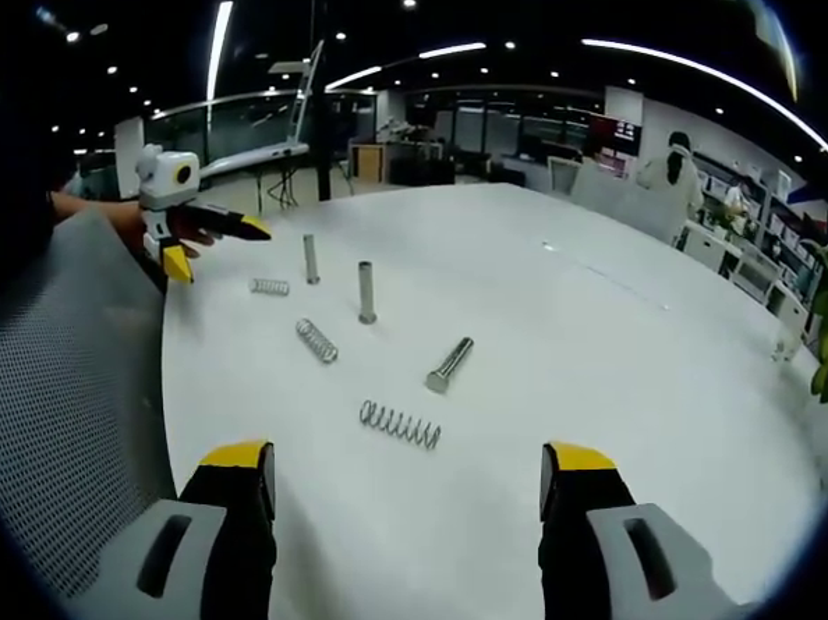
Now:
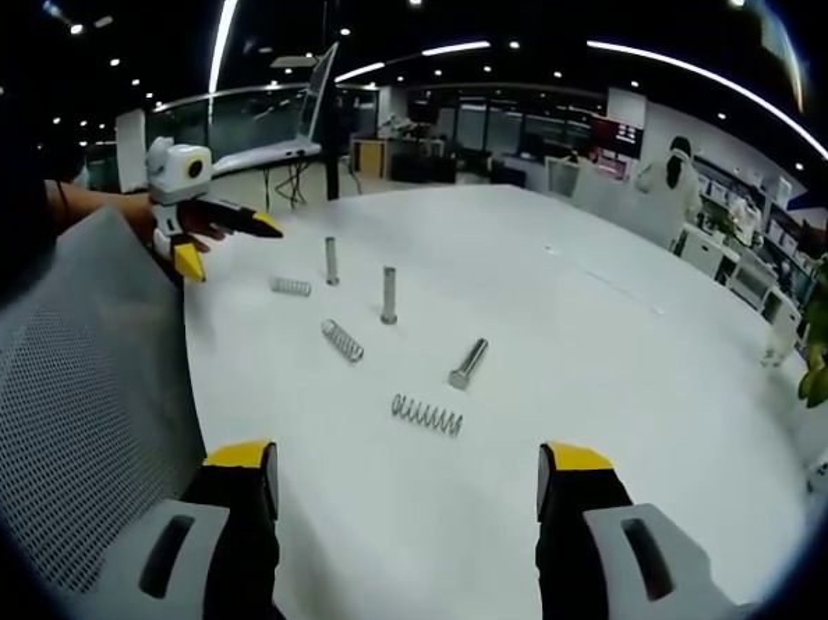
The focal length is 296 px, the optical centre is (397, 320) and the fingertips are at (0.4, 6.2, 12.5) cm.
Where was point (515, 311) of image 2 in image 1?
[506, 307]
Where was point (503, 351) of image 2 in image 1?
[491, 349]
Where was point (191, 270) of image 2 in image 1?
[179, 272]
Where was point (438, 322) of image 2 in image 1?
[421, 320]
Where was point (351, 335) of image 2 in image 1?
[326, 335]
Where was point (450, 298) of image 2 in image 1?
[436, 295]
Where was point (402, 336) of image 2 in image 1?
[381, 336]
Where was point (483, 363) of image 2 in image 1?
[467, 362]
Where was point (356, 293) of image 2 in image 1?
[335, 292]
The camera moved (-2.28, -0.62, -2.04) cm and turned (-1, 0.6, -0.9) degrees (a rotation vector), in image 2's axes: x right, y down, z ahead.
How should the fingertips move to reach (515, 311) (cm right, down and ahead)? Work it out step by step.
In image 1: (506, 307)
Lens distortion: too large to triangulate
Depth by eye ~ 33.9 cm
Right of the camera ~ 14.3 cm
Down from the camera ~ -1.1 cm
From the fingertips = (right, down, depth) - fingertips = (14.3, -1.1, 33.9) - (0.4, 6.2, 12.5) = (13.9, -7.3, 21.4) cm
Would closing now pinch that exact spot? no
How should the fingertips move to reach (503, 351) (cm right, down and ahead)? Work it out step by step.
In image 1: (491, 349)
Lens distortion: too large to triangulate
Depth by eye ~ 28.0 cm
Right of the camera ~ 10.6 cm
Down from the camera ~ 3.1 cm
From the fingertips = (right, down, depth) - fingertips = (10.6, 3.1, 28.0) - (0.4, 6.2, 12.5) = (10.2, -3.1, 15.5) cm
Would closing now pinch that exact spot? no
